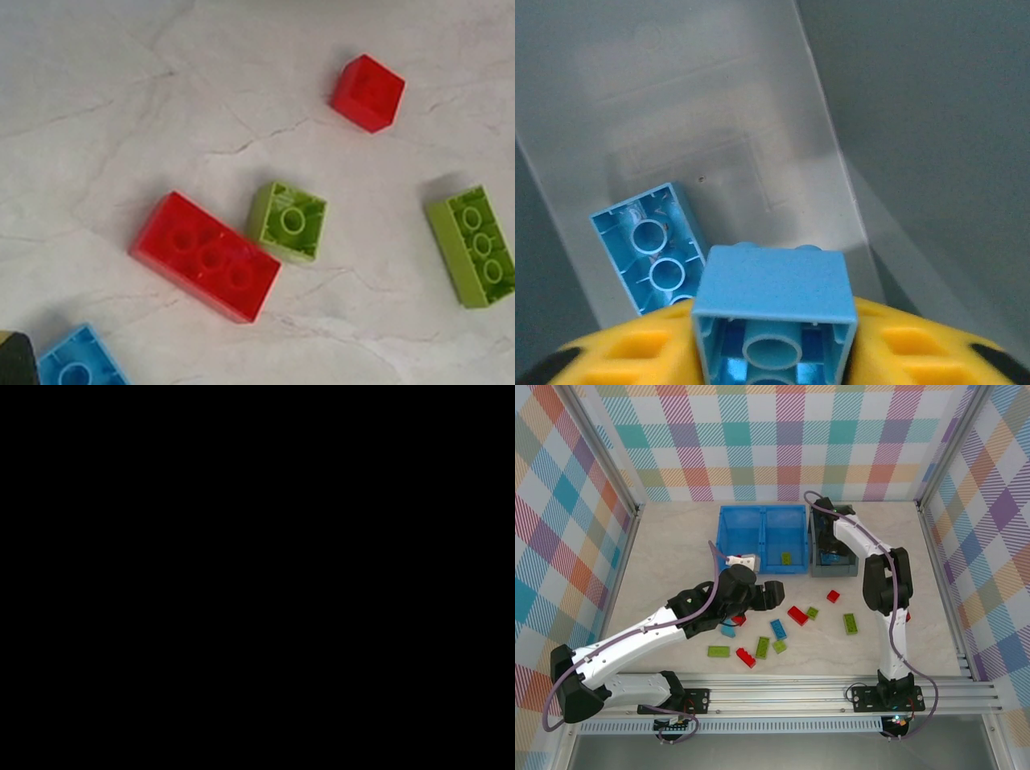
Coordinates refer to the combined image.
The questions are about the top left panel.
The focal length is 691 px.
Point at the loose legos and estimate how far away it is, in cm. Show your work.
Position in the image: (205, 254)
Edge pixels: (147, 220), (264, 296)
Apparent size = sqrt((264 - 147)^2 + (296 - 220)^2) = 140 px
Real size ≈ 6.6 cm
Distance from the camera = focal length * real size / apparent size = 691 * 6.6 / 140 = 32.6 cm
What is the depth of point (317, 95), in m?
0.397
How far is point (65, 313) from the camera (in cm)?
29.7
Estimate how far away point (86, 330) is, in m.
0.279
